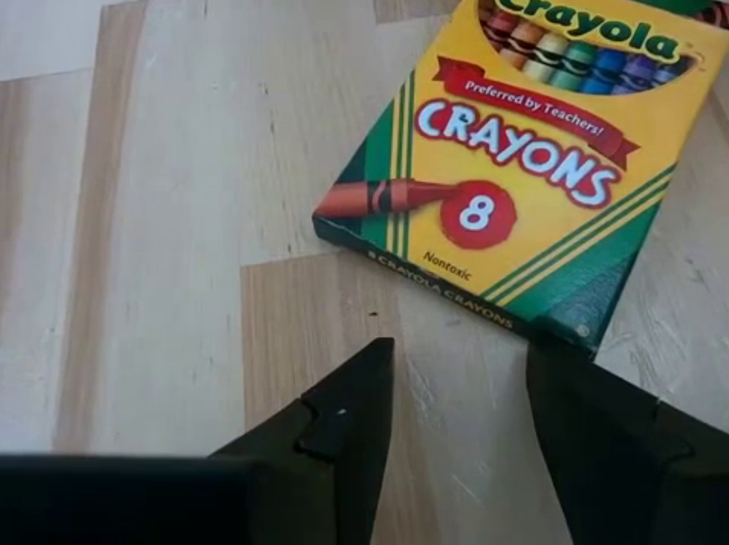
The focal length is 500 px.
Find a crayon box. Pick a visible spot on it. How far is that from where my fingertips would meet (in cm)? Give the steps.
Where the fingertips would meet: pixel (463, 356), depth ~ 10.9 cm
Crayon box: pixel (494, 196), depth ~ 11.6 cm
Ahead = object depth - fingertip depth = 11.6 - 10.9 = 0.7 cm
Right of the fingertips ~ 0.8 cm
Down from the fingertips ~ -3.6 cm
Straight-line distance = sqrt(ahead**2 + right**2 + down**2) = sqrt(0.7**2 + 0.8**2 + (-3.6)**2) = 3.8 cm
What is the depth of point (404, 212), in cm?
11.7
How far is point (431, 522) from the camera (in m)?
0.102
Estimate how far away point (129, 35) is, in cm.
15.5
